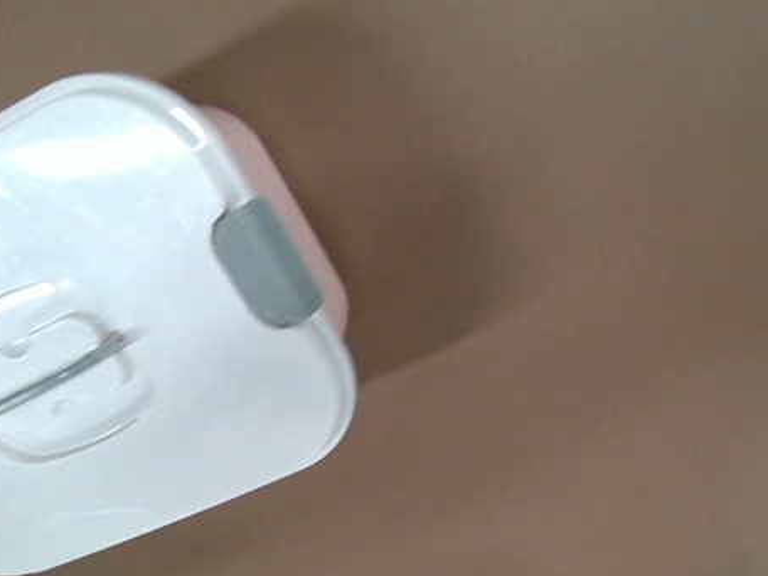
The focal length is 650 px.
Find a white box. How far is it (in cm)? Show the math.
Location: (110, 394)
Endpoints: (9, 109), (168, 522)
Apparent size = √((168 - 9)² + (522 - 109)²) = 443 px
Actual size ≈ 25.7 cm
Distance from the camera = focal length · actual size / apparent size = 650 · 25.7 / 443 = 37.7 cm
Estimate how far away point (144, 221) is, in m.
0.33
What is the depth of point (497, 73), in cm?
43.0
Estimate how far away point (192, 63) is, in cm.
43.3
